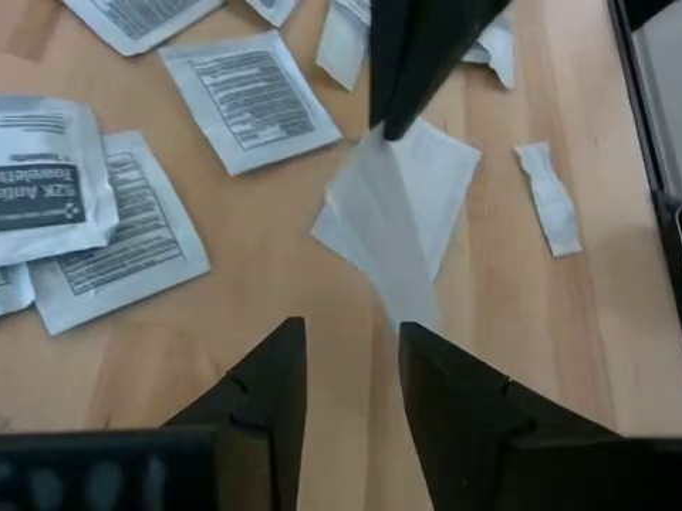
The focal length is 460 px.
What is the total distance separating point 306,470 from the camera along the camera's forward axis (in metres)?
0.141

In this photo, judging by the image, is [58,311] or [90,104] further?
[90,104]

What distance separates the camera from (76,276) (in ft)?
0.423

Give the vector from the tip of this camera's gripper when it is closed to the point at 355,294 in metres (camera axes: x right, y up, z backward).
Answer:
(0.001, 0.006, -0.061)

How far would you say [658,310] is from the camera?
0.811 feet

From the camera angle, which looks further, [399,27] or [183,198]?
[183,198]

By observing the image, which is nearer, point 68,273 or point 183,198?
point 68,273

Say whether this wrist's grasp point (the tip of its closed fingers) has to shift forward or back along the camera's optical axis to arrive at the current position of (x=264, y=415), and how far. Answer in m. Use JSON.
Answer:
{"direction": "back", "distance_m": 0.047}

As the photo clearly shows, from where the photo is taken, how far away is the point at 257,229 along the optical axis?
0.162 meters

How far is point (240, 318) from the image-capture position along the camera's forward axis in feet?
0.487

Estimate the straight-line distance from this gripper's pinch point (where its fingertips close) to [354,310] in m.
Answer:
0.058

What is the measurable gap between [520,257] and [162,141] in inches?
6.34

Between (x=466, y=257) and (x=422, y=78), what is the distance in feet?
0.310

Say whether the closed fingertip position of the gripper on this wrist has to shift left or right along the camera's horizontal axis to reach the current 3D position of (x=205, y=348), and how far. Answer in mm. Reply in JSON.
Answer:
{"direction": "left", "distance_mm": 46}

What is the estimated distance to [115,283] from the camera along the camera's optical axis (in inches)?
5.25

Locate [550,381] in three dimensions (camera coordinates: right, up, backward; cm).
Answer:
(8.8, -5.3, -19.8)

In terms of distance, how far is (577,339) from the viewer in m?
0.213

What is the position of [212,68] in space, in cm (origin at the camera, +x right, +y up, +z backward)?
(-5.0, 7.2, -17.5)

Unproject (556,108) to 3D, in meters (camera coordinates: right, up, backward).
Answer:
(0.123, 0.084, -0.270)

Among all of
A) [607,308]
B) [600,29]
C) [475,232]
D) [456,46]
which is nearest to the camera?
[456,46]

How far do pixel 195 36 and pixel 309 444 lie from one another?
6.17 inches

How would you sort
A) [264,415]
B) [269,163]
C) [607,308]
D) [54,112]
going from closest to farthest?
[264,415] < [54,112] < [269,163] < [607,308]

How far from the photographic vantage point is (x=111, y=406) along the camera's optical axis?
12.3 cm

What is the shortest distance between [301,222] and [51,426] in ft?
0.330

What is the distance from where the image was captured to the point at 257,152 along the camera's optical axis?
0.559ft

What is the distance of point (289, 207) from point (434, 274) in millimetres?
65

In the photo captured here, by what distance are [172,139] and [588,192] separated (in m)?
0.216
